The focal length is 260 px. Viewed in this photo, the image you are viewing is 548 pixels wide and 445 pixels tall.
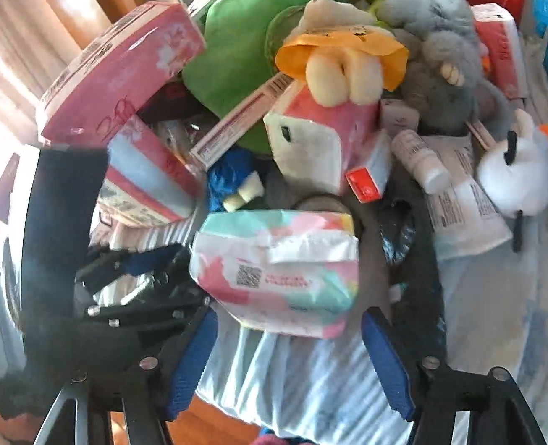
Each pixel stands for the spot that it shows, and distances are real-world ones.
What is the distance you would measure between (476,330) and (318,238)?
14.2 cm

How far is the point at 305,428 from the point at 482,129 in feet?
0.935

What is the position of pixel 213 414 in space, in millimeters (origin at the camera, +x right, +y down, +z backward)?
(-251, 744, -793)

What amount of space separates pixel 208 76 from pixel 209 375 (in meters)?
0.233

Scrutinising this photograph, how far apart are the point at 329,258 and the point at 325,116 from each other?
0.079m

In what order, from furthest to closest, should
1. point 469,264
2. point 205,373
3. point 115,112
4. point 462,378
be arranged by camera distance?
point 205,373 > point 469,264 > point 115,112 > point 462,378

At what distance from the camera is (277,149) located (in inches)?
6.44

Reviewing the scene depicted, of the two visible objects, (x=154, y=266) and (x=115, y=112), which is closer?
(x=115, y=112)

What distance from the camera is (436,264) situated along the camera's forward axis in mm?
139

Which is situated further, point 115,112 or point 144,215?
point 144,215

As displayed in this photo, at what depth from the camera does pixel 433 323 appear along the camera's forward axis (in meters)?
0.121

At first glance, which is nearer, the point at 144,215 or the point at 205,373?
the point at 205,373

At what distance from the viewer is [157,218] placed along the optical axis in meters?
0.221

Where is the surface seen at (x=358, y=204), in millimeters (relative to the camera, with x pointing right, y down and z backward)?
(63, -14, -186)

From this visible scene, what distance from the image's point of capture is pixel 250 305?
0.117 m

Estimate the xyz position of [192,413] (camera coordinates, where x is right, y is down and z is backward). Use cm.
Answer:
(-35.2, 77.1, -81.5)

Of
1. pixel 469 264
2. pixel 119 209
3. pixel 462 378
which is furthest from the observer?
pixel 119 209

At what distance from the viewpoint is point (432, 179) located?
0.152 metres

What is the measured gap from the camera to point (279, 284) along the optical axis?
101 mm

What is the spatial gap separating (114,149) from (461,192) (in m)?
0.241

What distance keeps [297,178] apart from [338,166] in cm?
3.9

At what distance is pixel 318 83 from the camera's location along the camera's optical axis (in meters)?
0.125

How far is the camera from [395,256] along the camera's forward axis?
0.149m
